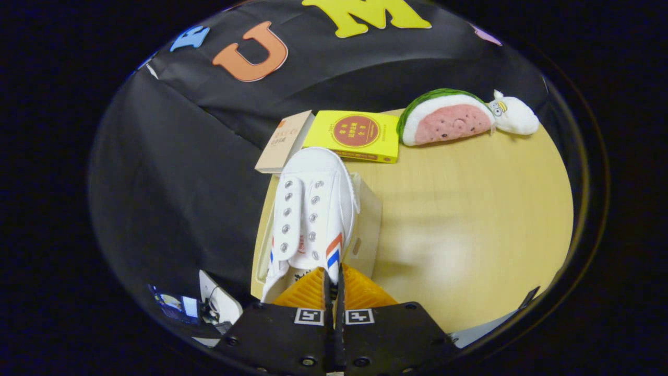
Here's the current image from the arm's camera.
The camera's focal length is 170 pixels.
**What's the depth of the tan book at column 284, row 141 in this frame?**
It's about 0.522 metres away.

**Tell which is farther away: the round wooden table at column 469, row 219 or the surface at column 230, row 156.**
That's the surface at column 230, row 156.

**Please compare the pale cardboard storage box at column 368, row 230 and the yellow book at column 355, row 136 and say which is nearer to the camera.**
The pale cardboard storage box, I think.

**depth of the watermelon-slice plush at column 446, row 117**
Depth: 0.306 metres.

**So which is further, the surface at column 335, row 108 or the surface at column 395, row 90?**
Looks like the surface at column 335, row 108.

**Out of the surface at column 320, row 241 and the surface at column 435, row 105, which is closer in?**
That would be the surface at column 320, row 241.

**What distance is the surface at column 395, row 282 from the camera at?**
About 0.296 metres.

